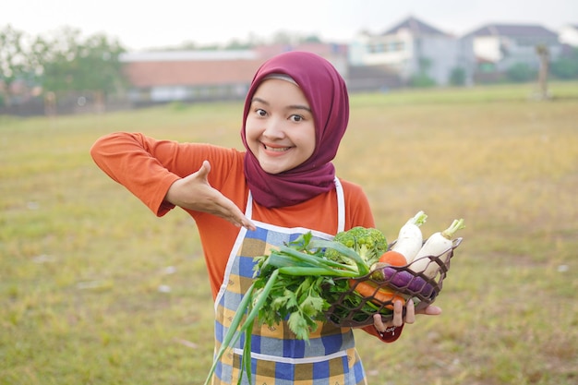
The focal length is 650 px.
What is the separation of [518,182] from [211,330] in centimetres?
664

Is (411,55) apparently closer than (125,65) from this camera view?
No

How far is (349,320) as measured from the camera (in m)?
1.80

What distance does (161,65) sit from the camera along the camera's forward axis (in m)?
58.6

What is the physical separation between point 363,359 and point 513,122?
56.7ft

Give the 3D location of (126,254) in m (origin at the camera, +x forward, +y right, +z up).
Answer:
(6.78, -1.68, -0.64)

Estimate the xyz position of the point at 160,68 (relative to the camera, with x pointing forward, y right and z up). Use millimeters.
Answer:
(57969, -11431, 10980)

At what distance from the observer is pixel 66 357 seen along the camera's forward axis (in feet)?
14.2

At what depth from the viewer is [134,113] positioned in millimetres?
43906

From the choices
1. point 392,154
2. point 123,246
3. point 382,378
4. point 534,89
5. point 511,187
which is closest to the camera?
point 382,378

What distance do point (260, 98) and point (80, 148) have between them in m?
17.3

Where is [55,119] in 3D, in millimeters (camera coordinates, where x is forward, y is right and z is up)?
(39219, -13998, 4379)

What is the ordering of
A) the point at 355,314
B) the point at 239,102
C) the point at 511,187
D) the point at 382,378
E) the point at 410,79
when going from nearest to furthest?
the point at 355,314
the point at 382,378
the point at 511,187
the point at 239,102
the point at 410,79

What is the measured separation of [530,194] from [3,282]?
6728 millimetres

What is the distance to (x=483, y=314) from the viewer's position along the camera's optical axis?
4867 millimetres

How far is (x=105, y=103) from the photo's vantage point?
172 feet

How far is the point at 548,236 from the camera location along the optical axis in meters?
6.85

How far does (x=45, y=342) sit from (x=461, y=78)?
71921 mm

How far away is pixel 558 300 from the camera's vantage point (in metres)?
5.04

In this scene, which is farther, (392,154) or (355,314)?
(392,154)

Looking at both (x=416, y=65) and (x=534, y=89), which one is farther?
(x=416, y=65)

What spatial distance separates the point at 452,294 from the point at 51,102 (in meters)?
44.9

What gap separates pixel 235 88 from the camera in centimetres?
5753
